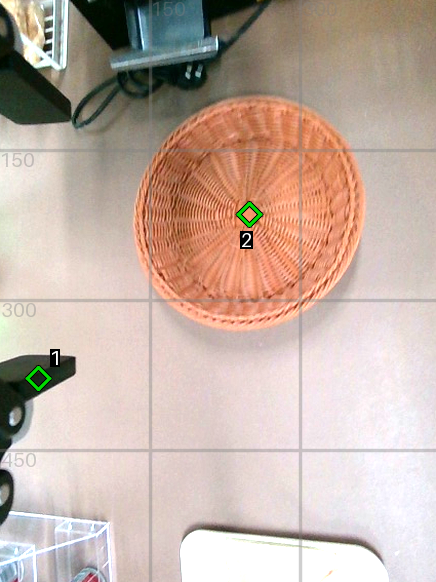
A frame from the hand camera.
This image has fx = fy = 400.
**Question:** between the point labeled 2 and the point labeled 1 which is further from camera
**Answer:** From the camera's viewpoint, the farther of the point labeled 2 and the point labeled 1 is the point labeled 2.

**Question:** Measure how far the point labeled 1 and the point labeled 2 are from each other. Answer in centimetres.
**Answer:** The distance of the point labeled 1 from the point labeled 2 is about 44.7 cm.

